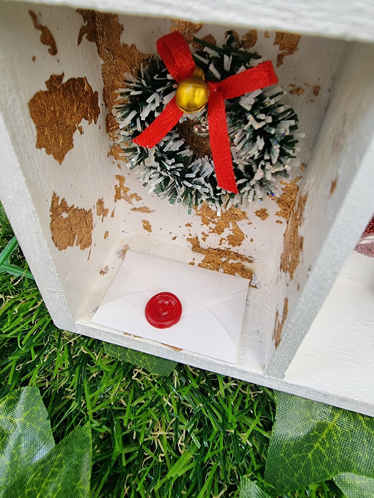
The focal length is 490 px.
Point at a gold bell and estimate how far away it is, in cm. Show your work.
Location: (192, 93)
Edge pixels: (186, 112), (200, 69)
Size in the image = √((200 - 186)² + (112 - 69)²) = 45 px
Actual size ≈ 1.0 cm
Depth = focal length · actual size / size in the image = 490 · 1.0 / 45 = 10.9 cm
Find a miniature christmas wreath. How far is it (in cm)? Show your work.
Location: (204, 127)
Edge pixels: (124, 82), (289, 169)
Size in the image = √((289 - 124)² + (169 - 82)²) = 187 px
Actual size ≈ 4.7 cm
Depth = focal length · actual size / size in the image = 490 · 4.7 / 187 = 12.3 cm
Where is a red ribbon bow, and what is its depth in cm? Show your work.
Location: (216, 104)
Edge pixels: (177, 31), (227, 189)
Size in the image = √((227 - 177)² + (189 - 31)²) = 166 px
Actual size ≈ 4.0 cm
Depth = focal length · actual size / size in the image = 490 · 4.0 / 166 = 11.8 cm
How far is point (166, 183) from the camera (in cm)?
14.0
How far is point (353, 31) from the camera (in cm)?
8.3
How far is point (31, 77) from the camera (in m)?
0.11
